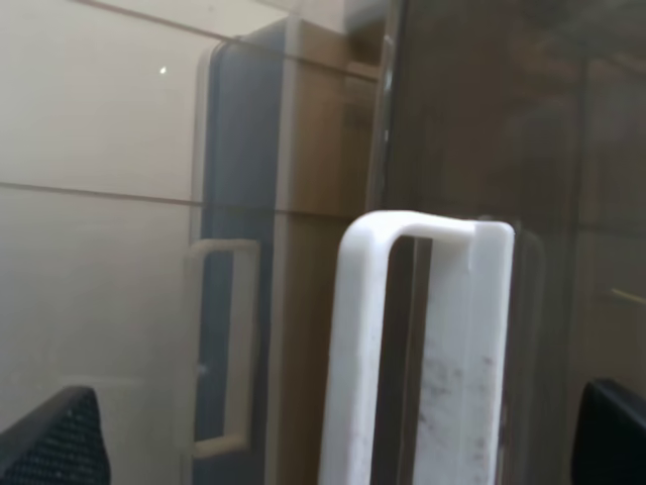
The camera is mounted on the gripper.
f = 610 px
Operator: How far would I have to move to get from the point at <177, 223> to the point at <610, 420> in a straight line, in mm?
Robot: 257 millimetres
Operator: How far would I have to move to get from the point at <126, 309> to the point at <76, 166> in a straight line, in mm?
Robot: 76 millimetres
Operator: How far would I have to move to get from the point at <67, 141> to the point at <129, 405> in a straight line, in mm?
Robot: 137 millimetres
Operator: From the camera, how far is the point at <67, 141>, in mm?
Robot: 294 millimetres
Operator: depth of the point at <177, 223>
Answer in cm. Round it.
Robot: 33 centimetres
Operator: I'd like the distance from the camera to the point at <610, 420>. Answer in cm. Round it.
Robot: 11 centimetres
